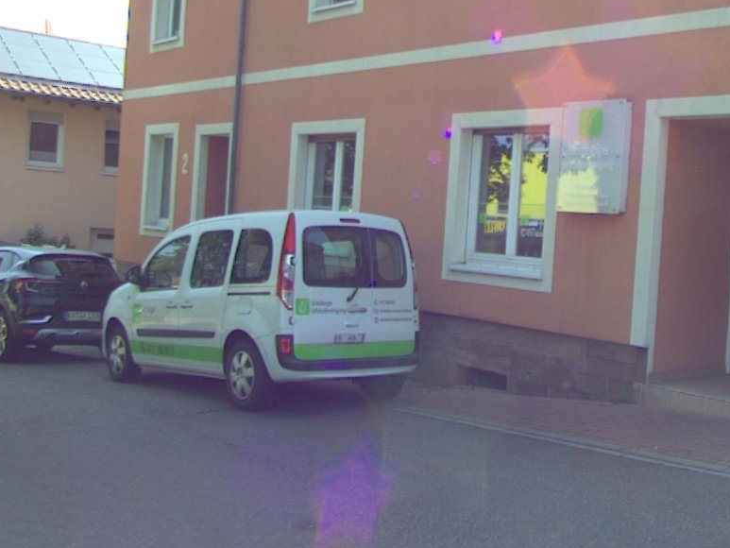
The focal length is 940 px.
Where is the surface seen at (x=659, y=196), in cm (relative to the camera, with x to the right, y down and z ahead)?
(262, -67, 825)

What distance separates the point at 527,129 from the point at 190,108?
646cm

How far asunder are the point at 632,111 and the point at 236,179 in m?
6.07

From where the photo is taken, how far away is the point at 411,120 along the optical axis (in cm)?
985

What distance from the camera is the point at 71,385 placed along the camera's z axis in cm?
1011

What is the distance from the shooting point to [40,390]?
32.7ft

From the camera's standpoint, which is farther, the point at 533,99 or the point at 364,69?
the point at 364,69

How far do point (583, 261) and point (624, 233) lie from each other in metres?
0.43

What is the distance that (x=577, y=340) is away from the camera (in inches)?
321

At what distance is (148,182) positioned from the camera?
1439 centimetres

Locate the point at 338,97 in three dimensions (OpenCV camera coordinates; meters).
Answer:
(-0.30, -1.96, 10.78)

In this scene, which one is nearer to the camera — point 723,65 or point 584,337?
point 723,65

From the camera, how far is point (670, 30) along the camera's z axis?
7.42m

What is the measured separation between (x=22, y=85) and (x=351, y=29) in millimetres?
14763

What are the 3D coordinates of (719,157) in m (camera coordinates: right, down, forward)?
(3.30, -1.05, 8.60)

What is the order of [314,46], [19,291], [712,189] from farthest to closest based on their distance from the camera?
[19,291] → [314,46] → [712,189]

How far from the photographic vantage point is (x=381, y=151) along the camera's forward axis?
10.2 meters

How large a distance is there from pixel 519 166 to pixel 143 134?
25.5ft

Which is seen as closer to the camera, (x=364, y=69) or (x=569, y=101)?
(x=569, y=101)

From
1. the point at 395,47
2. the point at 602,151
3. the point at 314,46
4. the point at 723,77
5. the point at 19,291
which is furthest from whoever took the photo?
the point at 19,291

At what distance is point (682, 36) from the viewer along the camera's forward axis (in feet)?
24.2

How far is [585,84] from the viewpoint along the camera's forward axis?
26.5 ft

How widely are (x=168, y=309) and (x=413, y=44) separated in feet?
12.3
